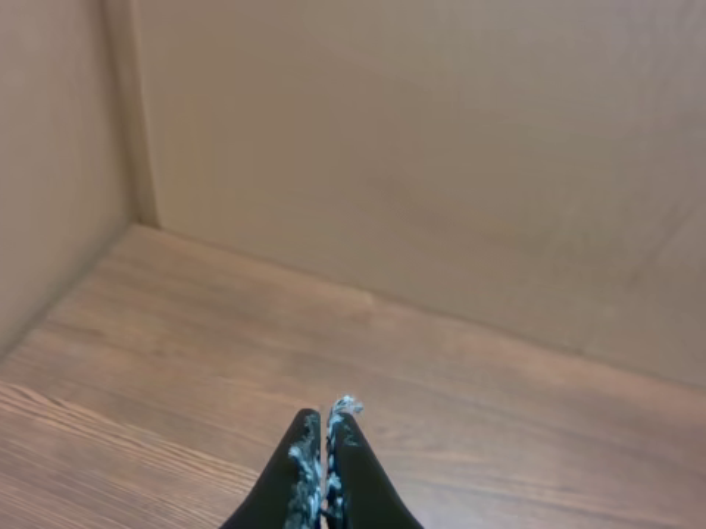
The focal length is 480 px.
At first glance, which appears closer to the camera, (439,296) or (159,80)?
(159,80)

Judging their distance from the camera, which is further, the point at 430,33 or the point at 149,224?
the point at 149,224

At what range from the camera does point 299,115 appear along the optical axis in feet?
2.314

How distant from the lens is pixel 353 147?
71.7cm

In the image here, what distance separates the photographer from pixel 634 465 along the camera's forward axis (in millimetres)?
721

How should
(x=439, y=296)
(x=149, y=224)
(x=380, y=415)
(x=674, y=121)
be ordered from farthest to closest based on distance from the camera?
1. (x=149, y=224)
2. (x=439, y=296)
3. (x=380, y=415)
4. (x=674, y=121)

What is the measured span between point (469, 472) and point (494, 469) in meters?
0.038

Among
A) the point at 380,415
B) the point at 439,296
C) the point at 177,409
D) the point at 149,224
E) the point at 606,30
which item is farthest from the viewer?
the point at 149,224

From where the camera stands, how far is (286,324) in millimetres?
813

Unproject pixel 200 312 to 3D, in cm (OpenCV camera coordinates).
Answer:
(-26.0, 8.1, 80.4)

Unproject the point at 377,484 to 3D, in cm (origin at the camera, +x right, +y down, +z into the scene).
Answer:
(0.3, 3.0, 6.4)

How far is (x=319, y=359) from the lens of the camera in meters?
0.774

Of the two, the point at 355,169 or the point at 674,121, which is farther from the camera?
the point at 355,169

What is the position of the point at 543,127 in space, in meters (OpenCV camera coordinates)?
(0.246, -0.178, 0.629)

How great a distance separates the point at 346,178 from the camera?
29.80 inches

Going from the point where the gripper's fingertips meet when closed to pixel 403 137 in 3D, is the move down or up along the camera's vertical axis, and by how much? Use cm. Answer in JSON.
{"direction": "up", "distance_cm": 21.5}

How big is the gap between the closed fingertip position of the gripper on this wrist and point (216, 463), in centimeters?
60.7

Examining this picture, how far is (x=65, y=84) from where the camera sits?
2.233ft

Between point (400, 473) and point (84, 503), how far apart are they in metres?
0.405

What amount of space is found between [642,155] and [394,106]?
0.322 meters

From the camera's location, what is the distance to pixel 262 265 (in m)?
0.907

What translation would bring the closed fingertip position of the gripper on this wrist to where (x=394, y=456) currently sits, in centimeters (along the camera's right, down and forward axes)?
(6.3, 23.6, 57.9)

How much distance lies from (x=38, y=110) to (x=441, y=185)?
0.589 metres

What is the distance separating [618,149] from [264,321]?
580mm

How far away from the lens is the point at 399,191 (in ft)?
2.449

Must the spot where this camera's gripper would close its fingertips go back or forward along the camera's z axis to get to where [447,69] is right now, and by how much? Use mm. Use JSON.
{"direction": "forward", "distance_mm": 517}

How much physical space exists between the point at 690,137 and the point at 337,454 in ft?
2.255
